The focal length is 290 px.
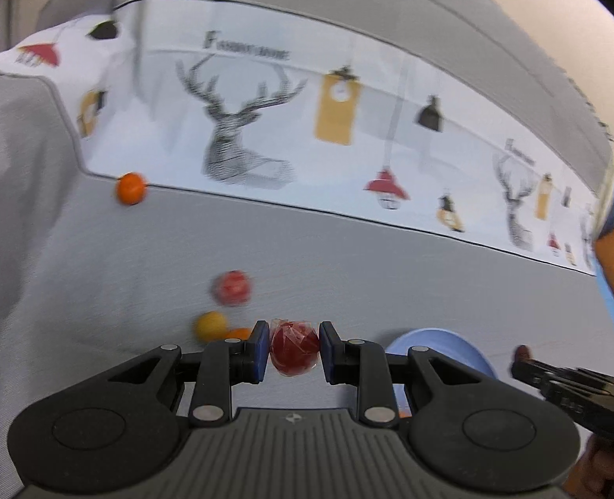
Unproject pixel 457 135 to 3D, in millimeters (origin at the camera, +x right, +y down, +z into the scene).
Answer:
(280, -212, 465)

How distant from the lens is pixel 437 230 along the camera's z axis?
44.6 cm

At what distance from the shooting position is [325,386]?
240 millimetres

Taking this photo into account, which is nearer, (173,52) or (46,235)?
(46,235)

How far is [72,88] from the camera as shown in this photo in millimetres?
202

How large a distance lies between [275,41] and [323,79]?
96mm

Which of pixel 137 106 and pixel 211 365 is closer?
pixel 211 365

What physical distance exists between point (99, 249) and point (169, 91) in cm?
25.6

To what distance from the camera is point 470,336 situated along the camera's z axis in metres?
0.334

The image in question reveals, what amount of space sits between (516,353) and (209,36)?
0.545 metres

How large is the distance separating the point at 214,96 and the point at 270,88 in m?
0.082

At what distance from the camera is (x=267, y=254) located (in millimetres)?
314

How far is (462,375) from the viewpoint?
0.241ft

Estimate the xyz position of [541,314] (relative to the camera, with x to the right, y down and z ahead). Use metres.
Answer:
(0.460, 0.123, 0.424)

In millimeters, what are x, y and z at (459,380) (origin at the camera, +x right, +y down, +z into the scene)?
(47, 39, 74)

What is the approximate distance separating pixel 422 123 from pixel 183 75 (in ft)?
1.277

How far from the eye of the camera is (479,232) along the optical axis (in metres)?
0.498

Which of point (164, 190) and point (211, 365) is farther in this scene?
point (164, 190)

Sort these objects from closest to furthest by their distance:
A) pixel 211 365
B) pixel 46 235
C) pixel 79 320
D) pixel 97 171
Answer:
1. pixel 211 365
2. pixel 79 320
3. pixel 46 235
4. pixel 97 171

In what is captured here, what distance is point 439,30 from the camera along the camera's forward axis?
0.370 metres

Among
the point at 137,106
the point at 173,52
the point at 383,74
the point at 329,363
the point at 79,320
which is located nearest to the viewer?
the point at 329,363

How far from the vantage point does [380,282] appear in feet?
1.118

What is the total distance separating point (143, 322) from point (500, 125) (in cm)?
68.8
